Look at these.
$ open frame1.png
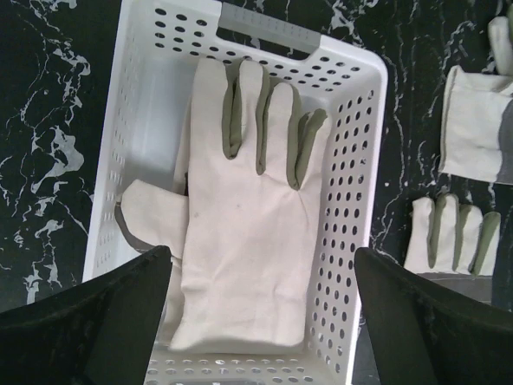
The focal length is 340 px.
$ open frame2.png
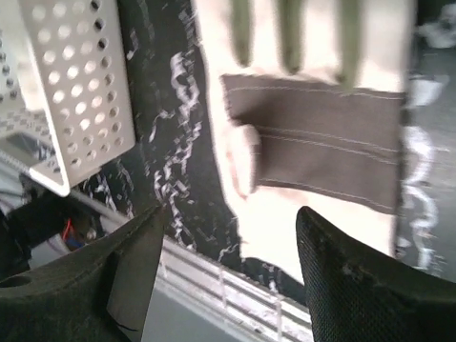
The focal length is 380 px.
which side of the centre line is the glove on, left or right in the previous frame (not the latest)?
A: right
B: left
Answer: A
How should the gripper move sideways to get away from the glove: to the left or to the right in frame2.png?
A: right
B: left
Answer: B
